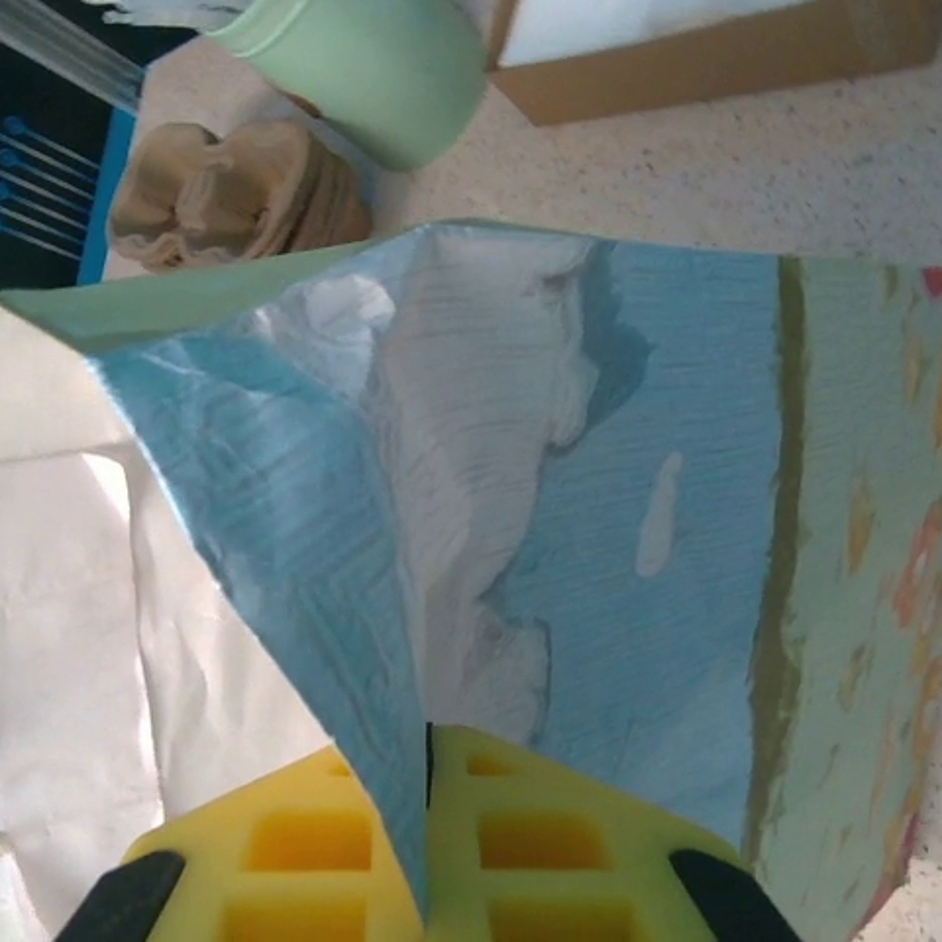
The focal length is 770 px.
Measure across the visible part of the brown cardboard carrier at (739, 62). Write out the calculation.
Physical size ≈ 20.7 cm
Endpoints: (489, 62), (923, 62)
Apparent size = 923 - 489 = 434 px
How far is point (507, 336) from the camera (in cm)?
10.6
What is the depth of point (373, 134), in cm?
49.0
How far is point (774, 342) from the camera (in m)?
0.154
